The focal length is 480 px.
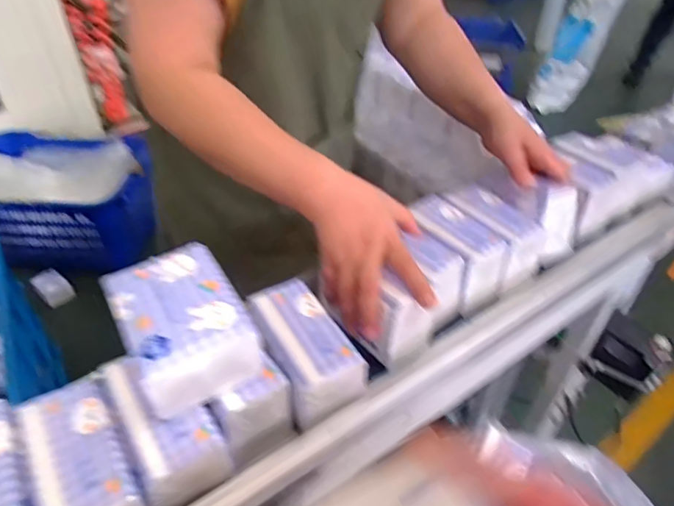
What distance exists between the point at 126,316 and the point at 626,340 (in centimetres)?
79.8

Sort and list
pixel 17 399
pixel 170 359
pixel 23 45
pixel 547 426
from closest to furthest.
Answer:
pixel 170 359
pixel 17 399
pixel 547 426
pixel 23 45

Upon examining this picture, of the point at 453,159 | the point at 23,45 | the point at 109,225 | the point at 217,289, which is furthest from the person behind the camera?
the point at 23,45

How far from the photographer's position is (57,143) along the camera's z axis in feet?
6.904

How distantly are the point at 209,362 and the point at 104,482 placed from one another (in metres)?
0.107

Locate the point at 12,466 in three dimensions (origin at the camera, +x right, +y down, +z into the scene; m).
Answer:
(-0.236, 0.155, 0.348)

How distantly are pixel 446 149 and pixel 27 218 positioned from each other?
4.942 feet

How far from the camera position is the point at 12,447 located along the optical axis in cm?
35.9

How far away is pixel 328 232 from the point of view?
49.4 cm

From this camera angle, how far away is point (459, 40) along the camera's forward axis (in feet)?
2.174

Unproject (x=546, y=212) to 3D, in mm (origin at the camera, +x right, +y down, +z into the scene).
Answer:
(248, -48, 574)

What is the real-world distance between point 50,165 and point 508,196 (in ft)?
6.522

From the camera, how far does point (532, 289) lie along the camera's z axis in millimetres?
634

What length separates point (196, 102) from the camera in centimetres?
48.6

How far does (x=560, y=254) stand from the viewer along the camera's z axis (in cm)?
62.0

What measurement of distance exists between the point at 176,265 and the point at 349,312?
0.180 meters

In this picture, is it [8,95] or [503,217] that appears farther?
[8,95]

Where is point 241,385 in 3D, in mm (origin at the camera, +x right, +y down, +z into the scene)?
(-79, 109, 399)

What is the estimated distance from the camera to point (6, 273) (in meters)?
1.253

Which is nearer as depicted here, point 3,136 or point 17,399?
point 17,399

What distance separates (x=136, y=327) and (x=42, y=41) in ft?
6.815

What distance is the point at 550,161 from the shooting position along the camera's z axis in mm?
604

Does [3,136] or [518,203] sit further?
[3,136]
